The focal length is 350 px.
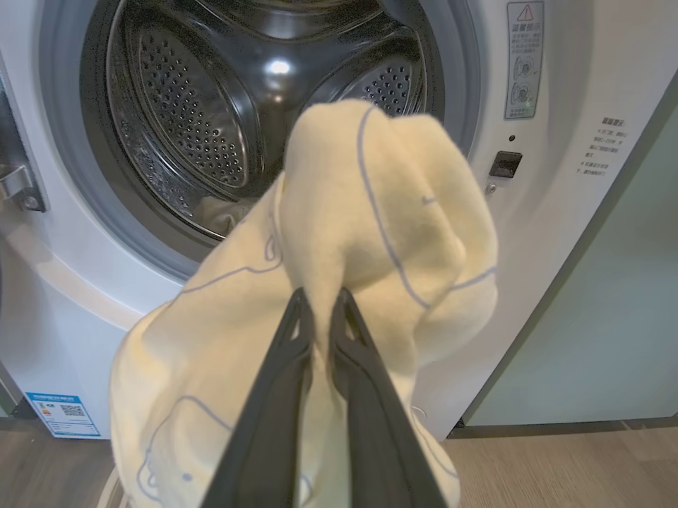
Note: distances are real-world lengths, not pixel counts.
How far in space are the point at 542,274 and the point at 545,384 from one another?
0.228 m

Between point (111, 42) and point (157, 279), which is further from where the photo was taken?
point (157, 279)

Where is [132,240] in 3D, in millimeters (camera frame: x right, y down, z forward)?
(-194, -12, 311)

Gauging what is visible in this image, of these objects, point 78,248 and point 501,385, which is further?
point 501,385

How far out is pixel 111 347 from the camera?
36.7 centimetres

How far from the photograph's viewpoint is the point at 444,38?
23.5cm

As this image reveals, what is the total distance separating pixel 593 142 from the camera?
0.273 m

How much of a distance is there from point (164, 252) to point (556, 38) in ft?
1.210

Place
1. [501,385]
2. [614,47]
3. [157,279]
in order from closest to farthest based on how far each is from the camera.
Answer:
[614,47] < [157,279] < [501,385]

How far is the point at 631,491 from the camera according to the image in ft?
1.899

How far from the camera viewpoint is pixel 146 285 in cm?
34.3

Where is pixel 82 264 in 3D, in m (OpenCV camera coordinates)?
(-0.250, 0.011, 0.319)

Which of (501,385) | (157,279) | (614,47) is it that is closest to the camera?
(614,47)

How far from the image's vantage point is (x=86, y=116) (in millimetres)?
246

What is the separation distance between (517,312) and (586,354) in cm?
15.6

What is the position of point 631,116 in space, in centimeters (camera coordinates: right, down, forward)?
(22.7, -10.7, 26.3)

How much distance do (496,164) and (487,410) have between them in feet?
1.280

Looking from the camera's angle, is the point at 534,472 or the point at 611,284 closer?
the point at 611,284

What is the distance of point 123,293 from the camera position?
1.131 ft

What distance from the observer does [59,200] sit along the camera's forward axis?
28.0cm

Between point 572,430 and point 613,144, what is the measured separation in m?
0.614

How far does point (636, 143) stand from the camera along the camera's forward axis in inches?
11.00

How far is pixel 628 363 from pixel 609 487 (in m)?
0.272
